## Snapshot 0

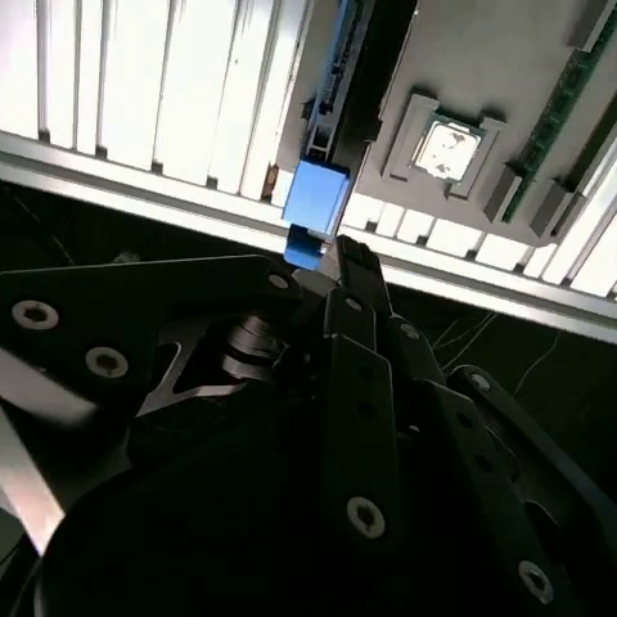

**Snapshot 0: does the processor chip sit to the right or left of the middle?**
right

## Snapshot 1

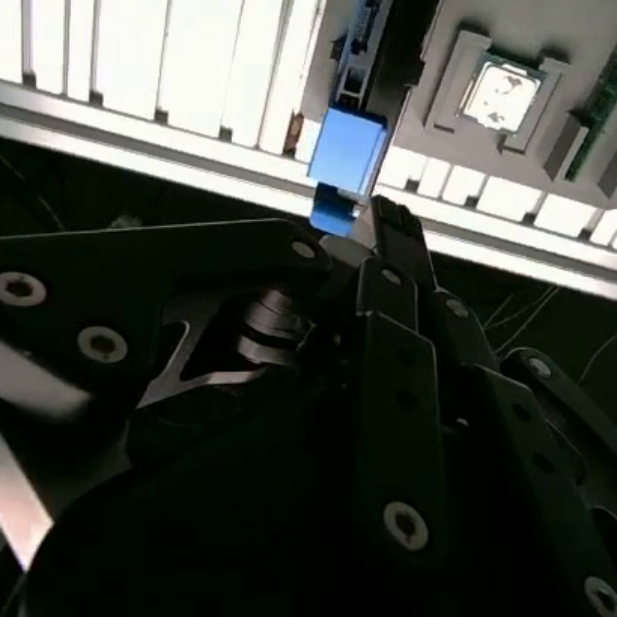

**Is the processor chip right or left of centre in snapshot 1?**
right

